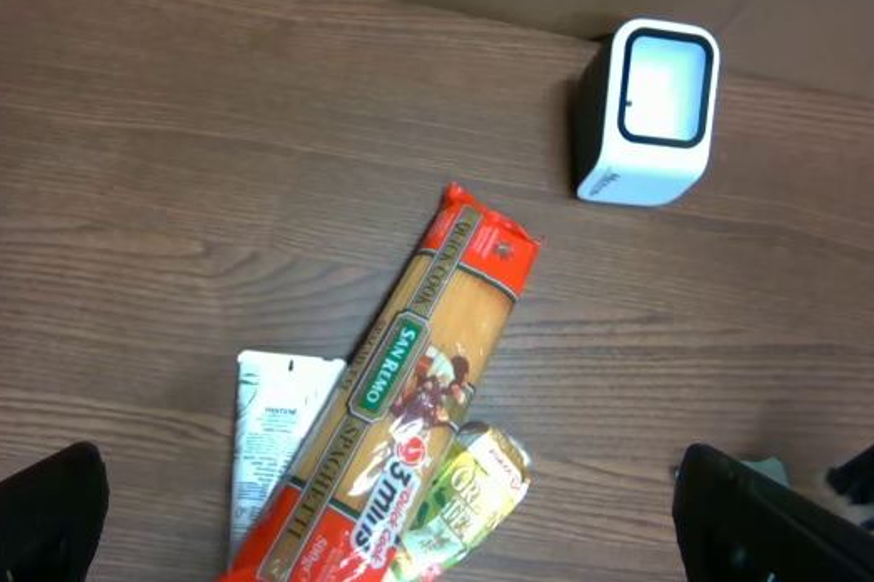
[request] Report fingertip-to-yellow-green packet at <477, 489> range. Report lengths in metres. Tell me briefly.
[reply] About 0.270 m.
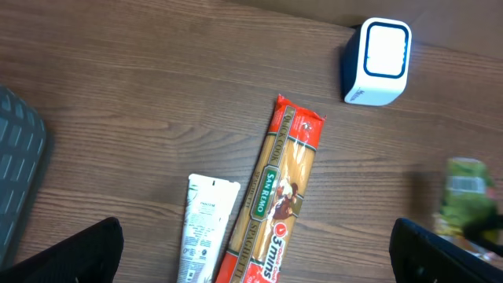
[request] Report fingertip-to-cream tube at <212, 193> range. Report lengths in metres. Tell me briefly.
[reply] About 0.283 m.
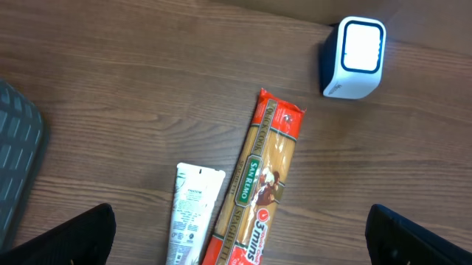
[request] Report fingertip-to-cream tube at <199, 180> range. Report lengths in metres. Tell me briefly.
[reply] About 0.283 m.
